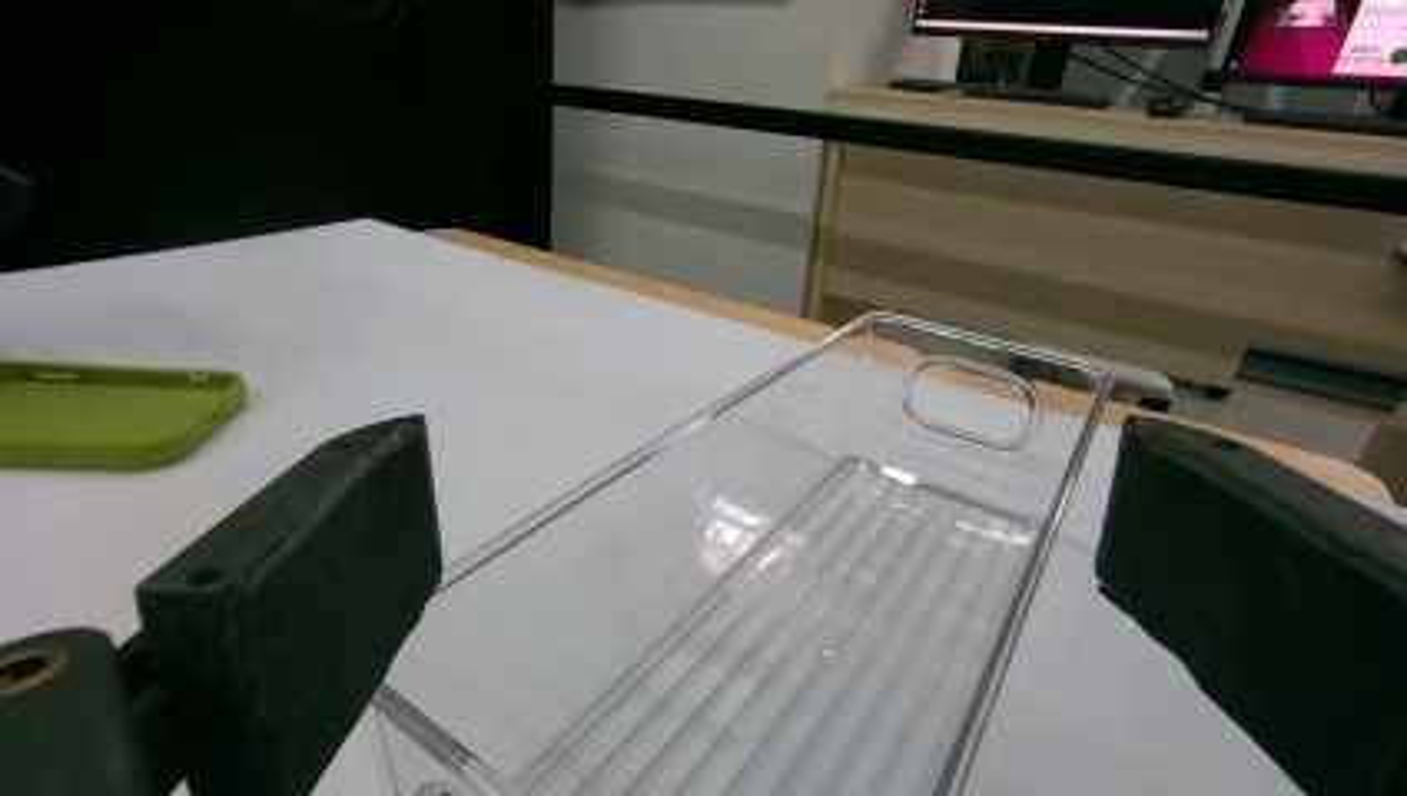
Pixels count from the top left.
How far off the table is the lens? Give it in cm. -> 16.6 cm
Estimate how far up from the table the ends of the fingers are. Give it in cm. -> 11.3 cm
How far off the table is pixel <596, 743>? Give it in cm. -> 0.0 cm
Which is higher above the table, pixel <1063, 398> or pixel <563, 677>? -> pixel <1063, 398>
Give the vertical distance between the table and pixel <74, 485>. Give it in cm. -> 0.0 cm
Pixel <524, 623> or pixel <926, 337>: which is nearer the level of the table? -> pixel <524, 623>
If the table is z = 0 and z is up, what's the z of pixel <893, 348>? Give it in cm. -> 6.1 cm
